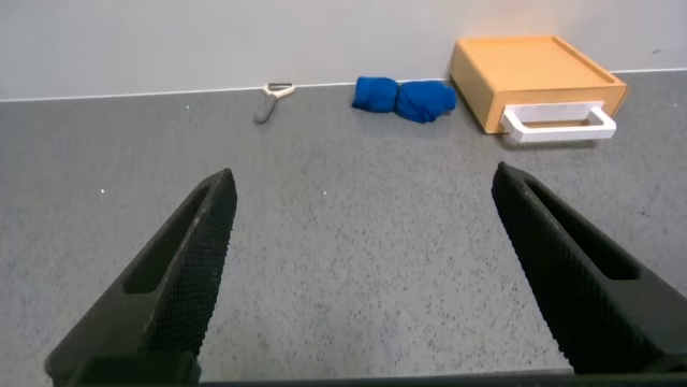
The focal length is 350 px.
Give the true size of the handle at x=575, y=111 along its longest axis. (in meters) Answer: 0.153 meters
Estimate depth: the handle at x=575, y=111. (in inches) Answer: 20.5 inches
